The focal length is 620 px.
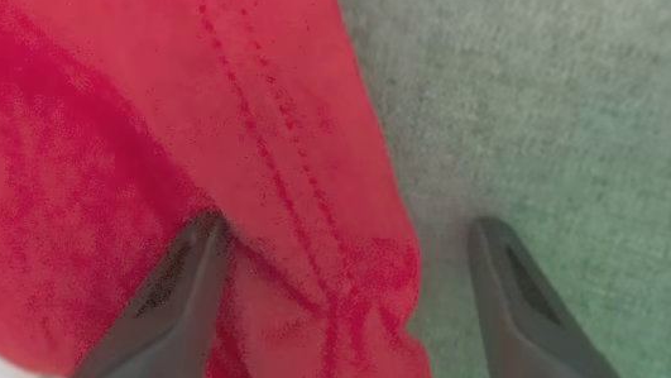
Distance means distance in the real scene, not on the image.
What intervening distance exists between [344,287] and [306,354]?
13 millimetres

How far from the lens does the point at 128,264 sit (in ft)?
0.340

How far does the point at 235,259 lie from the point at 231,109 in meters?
0.024

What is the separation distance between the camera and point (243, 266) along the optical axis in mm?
102

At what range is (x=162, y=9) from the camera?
0.093 m

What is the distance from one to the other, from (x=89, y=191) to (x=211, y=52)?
1.22 inches

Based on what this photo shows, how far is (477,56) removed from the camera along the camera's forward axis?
0.295 ft

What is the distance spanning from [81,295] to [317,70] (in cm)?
5.3

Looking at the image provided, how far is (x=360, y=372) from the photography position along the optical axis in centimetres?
10.2

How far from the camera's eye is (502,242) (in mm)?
91

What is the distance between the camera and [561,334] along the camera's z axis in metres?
0.077

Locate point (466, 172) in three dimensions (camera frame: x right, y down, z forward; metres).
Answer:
(0.020, -0.003, 0.094)

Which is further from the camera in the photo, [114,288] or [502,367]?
[114,288]

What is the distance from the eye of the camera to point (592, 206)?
0.301 ft

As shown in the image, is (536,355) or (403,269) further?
(403,269)

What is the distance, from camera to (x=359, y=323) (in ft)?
0.329

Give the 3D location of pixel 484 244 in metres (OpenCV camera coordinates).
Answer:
(0.021, 0.008, 0.090)

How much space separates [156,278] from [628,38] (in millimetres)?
74

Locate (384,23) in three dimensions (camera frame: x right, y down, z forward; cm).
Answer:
(0.7, -2.5, 9.1)
